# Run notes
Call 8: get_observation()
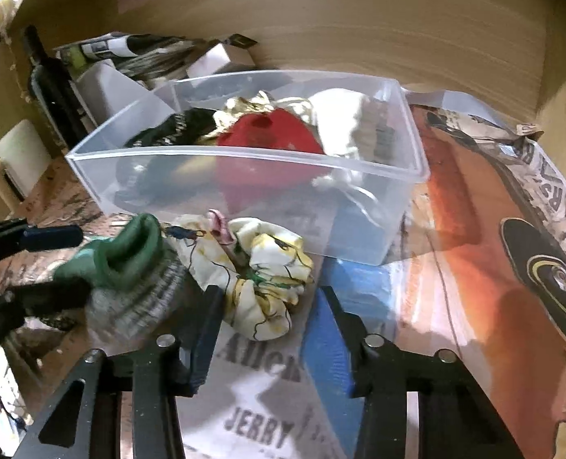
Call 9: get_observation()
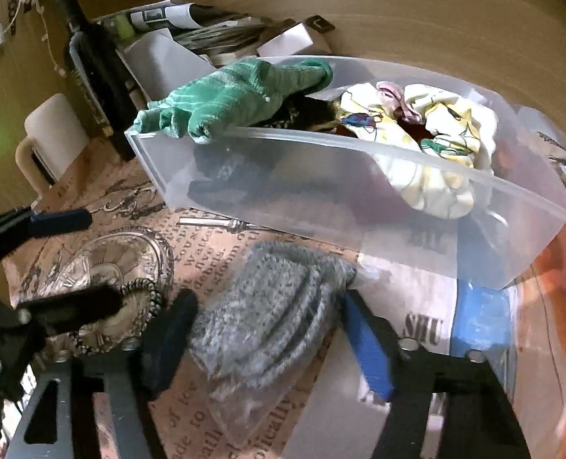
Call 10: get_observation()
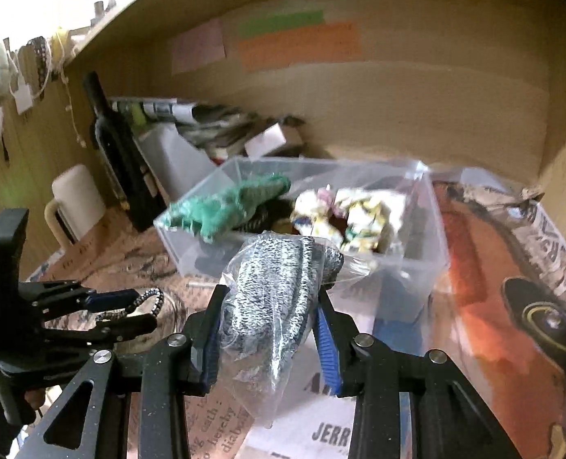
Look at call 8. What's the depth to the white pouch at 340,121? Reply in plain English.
The depth is 14.7 centimetres.

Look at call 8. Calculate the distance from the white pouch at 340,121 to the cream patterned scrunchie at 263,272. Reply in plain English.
They're about 10.4 centimetres apart.

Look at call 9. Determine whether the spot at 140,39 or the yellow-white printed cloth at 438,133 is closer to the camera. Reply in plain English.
The closer one is the yellow-white printed cloth at 438,133.

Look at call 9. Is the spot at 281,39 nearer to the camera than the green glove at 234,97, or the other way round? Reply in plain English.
The green glove at 234,97 sits closer.

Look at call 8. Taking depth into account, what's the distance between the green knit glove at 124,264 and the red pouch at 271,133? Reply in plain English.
Close to 12.7 centimetres.

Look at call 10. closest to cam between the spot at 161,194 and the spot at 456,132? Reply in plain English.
Looks like the spot at 456,132.

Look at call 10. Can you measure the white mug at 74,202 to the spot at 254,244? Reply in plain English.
roughly 38.8 centimetres

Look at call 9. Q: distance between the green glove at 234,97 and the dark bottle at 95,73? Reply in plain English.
About 26.9 centimetres.

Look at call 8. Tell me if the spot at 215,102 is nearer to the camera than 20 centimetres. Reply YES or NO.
NO

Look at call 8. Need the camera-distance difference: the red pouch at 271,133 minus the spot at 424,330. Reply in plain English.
Roughly 5.6 centimetres farther from the camera.

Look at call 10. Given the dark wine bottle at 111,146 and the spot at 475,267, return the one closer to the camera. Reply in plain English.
The spot at 475,267 is nearer the lens.

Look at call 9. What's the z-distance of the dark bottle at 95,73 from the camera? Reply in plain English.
Depth: 19.9 centimetres.

